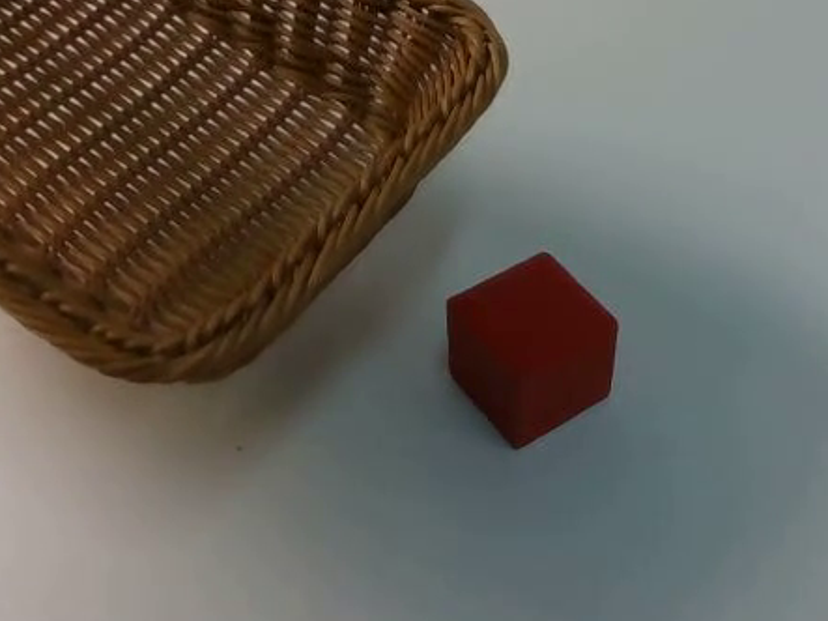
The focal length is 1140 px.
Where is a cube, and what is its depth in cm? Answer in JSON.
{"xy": [531, 348], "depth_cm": 43.9}
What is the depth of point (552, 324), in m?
0.447
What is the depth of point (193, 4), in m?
0.571
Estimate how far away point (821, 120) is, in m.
0.613
